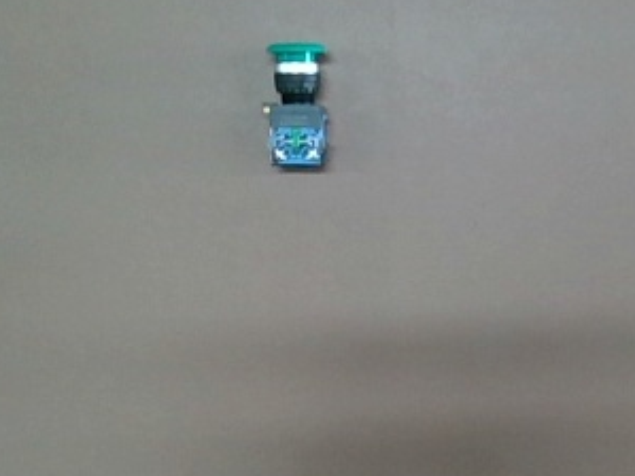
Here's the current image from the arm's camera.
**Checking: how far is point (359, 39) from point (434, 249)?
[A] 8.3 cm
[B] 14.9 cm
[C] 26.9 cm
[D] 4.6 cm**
B

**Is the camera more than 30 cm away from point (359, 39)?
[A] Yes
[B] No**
A

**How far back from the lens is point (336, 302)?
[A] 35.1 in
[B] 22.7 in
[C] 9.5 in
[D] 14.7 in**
B

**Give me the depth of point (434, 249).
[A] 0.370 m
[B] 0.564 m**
B

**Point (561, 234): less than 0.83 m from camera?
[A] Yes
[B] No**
A

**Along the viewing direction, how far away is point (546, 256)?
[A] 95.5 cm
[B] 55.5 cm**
B

